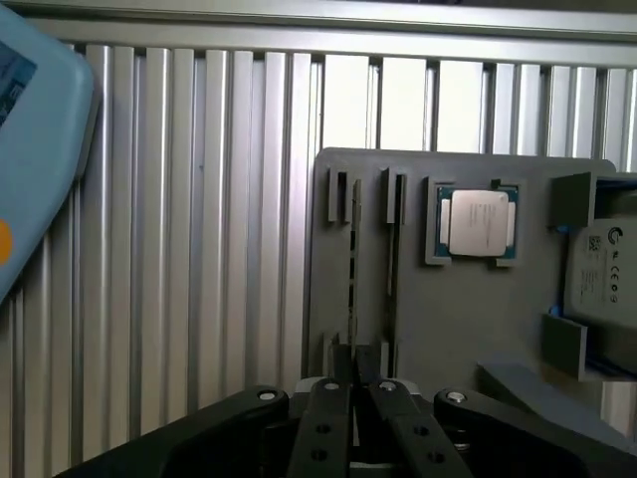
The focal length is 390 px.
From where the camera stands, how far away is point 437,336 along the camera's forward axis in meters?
0.27

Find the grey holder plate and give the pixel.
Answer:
[448, 320]

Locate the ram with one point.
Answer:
(351,250)

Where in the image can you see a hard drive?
(603, 268)

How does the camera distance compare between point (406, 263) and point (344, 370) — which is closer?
point (344, 370)

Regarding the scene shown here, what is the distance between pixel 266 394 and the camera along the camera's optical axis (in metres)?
0.10

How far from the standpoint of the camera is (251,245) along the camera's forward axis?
0.888ft

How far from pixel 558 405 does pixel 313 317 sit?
0.15 metres

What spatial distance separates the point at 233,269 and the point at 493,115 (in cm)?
21.1

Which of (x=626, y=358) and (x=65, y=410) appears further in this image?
(x=65, y=410)

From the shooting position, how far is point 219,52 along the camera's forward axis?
265mm

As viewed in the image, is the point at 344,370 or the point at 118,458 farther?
the point at 344,370

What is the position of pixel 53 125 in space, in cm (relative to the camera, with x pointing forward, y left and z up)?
(22.6, 15.5, 6.9)

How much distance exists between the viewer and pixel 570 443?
7.9 centimetres

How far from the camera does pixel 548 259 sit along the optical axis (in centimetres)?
26.7

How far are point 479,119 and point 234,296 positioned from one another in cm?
21.0

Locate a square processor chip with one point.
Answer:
(479, 221)

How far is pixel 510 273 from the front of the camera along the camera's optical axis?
0.876 feet

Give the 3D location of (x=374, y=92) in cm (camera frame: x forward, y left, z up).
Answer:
(27.1, -4.0, 10.5)

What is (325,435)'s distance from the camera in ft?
0.27

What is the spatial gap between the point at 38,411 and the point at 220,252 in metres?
0.17
